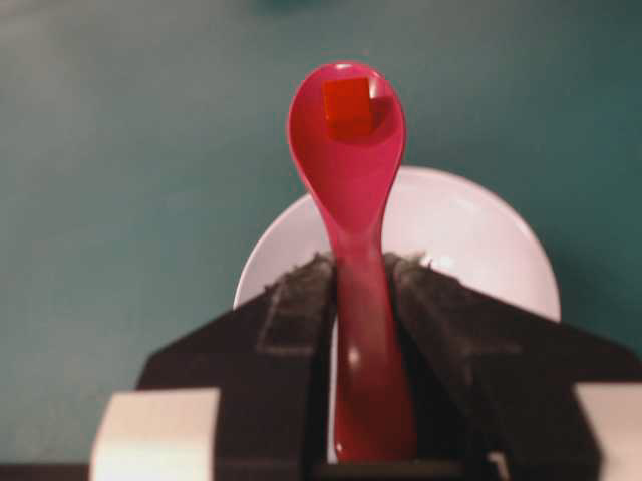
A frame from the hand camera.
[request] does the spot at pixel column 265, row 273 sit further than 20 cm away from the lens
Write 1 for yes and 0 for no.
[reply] 1
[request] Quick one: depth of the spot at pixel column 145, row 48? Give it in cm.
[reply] Roughly 53.7 cm from the viewpoint.
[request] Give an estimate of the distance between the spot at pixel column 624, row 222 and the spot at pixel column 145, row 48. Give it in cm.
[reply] 38.7 cm
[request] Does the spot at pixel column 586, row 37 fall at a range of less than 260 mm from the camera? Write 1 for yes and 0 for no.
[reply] 0
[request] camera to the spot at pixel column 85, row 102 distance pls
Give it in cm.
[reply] About 52.0 cm.
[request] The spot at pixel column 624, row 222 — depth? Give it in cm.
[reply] 38.1 cm, roughly.
